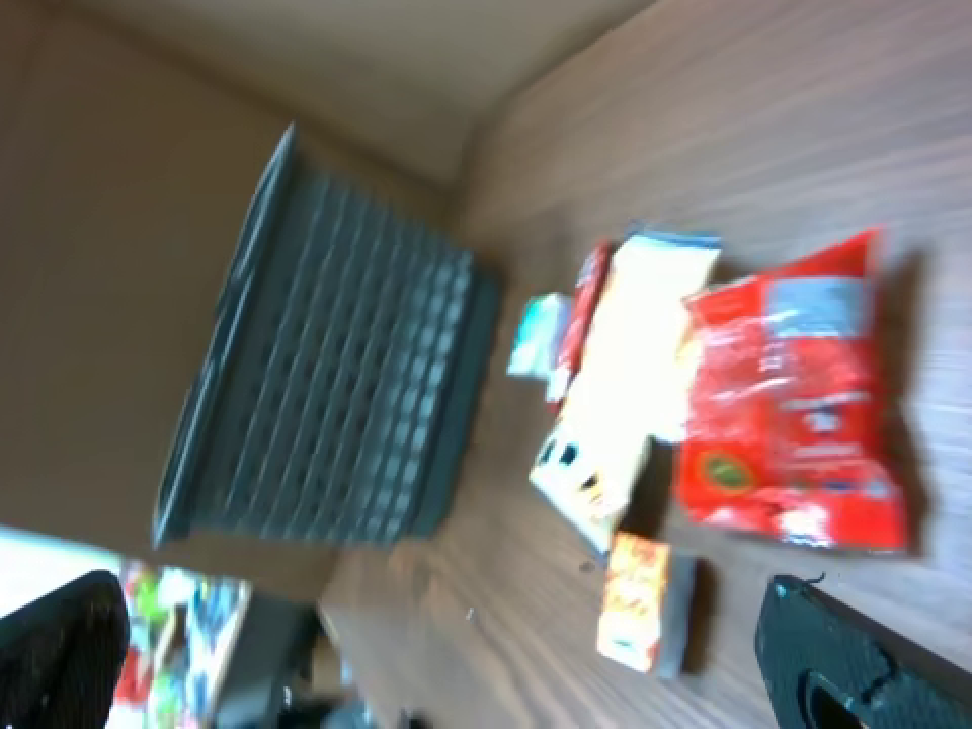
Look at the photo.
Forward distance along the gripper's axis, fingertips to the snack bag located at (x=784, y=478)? 19.8 centimetres in the pointing direction.
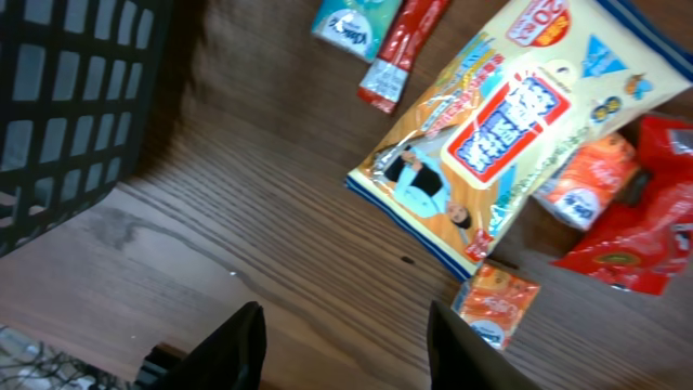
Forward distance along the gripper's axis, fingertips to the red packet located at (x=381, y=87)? 22.3 centimetres in the pointing direction.
